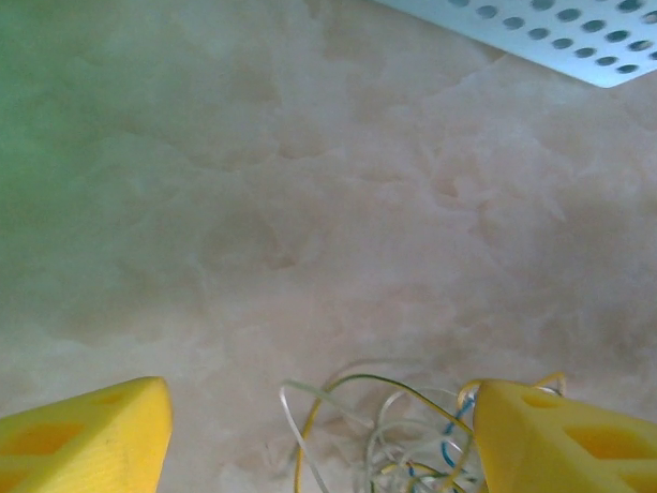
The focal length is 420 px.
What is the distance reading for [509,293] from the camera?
0.679 ft

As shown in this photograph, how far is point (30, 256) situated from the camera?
0.448 ft

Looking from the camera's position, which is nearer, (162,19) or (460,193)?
(162,19)

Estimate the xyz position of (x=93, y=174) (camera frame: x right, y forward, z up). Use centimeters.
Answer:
(-8.2, 14.5, 2.5)

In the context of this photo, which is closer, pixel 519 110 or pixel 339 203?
pixel 339 203

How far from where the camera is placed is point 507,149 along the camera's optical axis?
214 millimetres

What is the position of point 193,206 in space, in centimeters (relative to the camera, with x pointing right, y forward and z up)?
(-5.1, 15.7, 1.5)

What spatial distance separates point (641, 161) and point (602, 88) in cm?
4.9

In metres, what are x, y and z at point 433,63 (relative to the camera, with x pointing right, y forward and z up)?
(0.050, 0.201, 0.087)

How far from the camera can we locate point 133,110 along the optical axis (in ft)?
0.497

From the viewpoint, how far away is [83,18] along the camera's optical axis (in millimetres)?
148

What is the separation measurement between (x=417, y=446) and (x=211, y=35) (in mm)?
189

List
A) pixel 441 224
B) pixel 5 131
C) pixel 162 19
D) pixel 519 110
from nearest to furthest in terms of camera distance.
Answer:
pixel 5 131
pixel 162 19
pixel 441 224
pixel 519 110

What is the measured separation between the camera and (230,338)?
15.8 centimetres

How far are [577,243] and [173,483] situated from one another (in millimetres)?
221

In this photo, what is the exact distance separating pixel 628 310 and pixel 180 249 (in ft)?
0.785

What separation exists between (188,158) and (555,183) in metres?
0.185

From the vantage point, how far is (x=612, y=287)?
23.3 centimetres

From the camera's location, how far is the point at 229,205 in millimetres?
162

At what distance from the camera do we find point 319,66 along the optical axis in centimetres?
18.0

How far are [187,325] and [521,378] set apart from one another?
6.25 inches

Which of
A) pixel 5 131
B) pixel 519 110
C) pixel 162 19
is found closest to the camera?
pixel 5 131

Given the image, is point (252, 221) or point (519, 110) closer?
point (252, 221)
